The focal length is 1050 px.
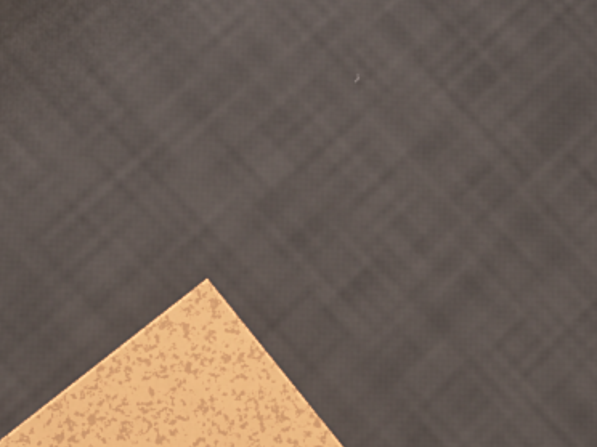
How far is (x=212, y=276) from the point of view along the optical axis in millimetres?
336

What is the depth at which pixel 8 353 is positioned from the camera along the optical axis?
1.069 ft

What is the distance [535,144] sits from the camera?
355 mm

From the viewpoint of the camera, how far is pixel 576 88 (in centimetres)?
36.0

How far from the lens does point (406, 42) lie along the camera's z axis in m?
0.357

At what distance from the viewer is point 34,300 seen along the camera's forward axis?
329mm

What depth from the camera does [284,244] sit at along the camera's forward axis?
0.341 metres

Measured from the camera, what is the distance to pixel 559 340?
34.5 centimetres

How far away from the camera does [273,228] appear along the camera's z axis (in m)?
0.341
